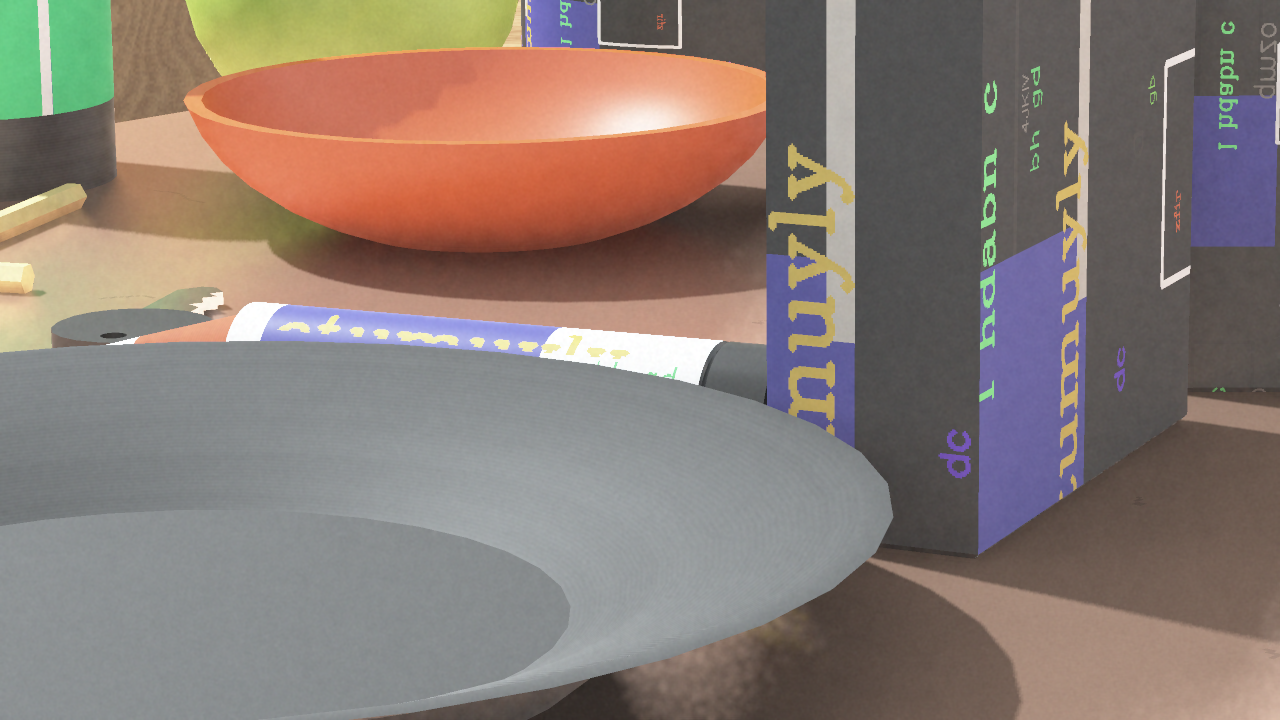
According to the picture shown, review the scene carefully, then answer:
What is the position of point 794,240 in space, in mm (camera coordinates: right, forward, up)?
(19, 483, 15)

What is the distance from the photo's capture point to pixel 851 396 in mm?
483

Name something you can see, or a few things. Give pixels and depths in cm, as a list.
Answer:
- bowl (485, 175): 63.8 cm

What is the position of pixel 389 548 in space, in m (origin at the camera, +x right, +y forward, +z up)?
(-0.030, 0.474, -0.023)

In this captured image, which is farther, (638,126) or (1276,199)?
(638,126)

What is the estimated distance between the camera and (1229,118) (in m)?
0.56

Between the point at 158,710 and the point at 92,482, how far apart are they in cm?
8.6

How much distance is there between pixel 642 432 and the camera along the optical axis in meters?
0.49

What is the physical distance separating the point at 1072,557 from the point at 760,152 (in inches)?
11.23

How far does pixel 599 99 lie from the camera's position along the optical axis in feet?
2.38

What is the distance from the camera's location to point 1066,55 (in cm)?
49.2

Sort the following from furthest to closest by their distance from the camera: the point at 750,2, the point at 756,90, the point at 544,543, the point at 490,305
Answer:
the point at 750,2
the point at 756,90
the point at 490,305
the point at 544,543

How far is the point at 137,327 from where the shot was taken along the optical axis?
1.965 feet

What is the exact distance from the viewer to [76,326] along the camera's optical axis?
0.60 metres

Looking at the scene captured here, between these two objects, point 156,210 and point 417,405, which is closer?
point 417,405

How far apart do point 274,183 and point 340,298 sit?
0.03m

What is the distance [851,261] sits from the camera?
480mm
